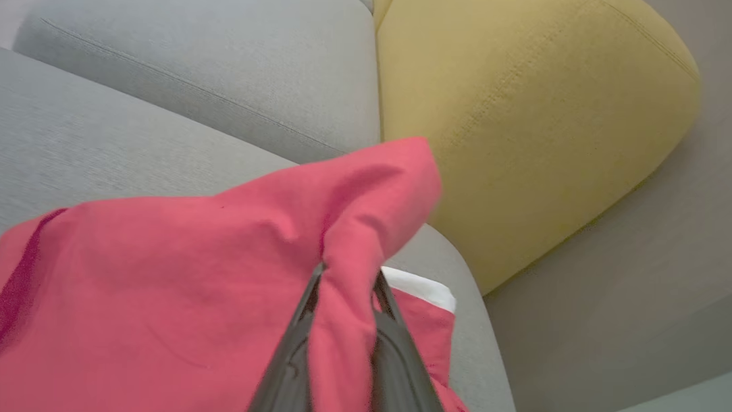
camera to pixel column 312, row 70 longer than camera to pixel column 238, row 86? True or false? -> true
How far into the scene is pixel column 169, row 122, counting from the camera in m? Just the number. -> 0.343
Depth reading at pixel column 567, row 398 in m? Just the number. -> 0.541
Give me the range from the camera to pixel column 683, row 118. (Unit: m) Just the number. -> 0.440
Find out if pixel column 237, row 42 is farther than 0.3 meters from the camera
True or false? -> true
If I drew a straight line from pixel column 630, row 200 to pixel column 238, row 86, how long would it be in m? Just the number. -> 0.624
